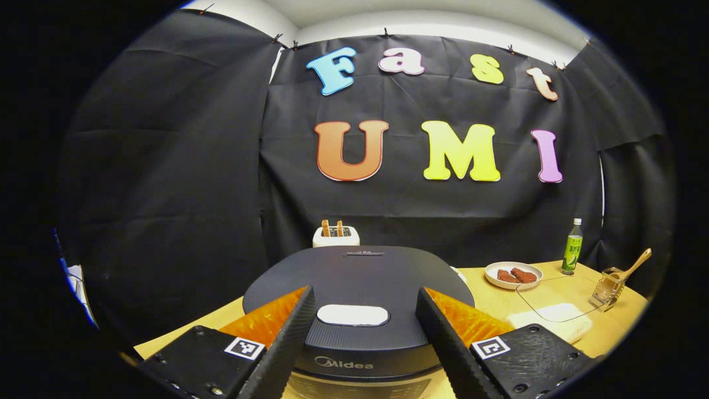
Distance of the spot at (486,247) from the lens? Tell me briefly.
The spot at (486,247) appears at a camera distance of 0.756 metres.
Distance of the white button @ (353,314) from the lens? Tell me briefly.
The white button @ (353,314) appears at a camera distance of 0.134 metres.
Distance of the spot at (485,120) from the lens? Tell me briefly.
The spot at (485,120) appears at a camera distance of 0.769 metres.
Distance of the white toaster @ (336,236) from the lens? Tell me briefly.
The white toaster @ (336,236) appears at a camera distance of 0.562 metres.
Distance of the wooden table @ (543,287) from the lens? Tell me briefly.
The wooden table @ (543,287) appears at a camera distance of 0.361 metres.
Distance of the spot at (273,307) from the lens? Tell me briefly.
The spot at (273,307) appears at a camera distance of 0.112 metres.
